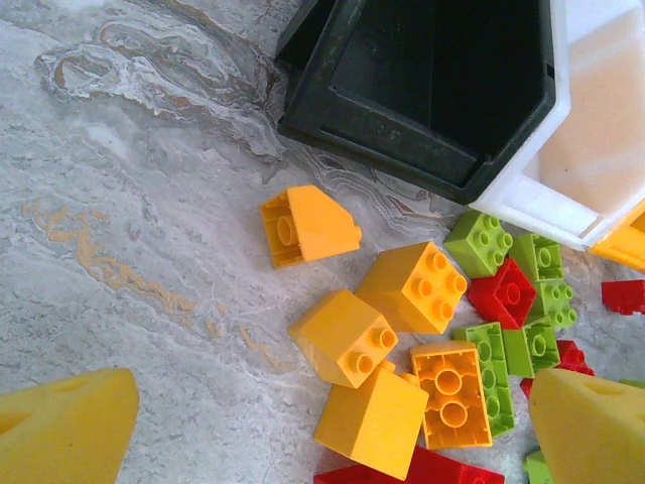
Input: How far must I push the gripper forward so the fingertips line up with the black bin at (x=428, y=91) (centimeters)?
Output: roughly 21.2 cm
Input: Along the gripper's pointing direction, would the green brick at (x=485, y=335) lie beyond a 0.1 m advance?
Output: yes
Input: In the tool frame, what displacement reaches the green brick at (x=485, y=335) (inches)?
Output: 3.7 in right, then 3.4 in down, then 5.0 in forward
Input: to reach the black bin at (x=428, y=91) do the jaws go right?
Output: yes
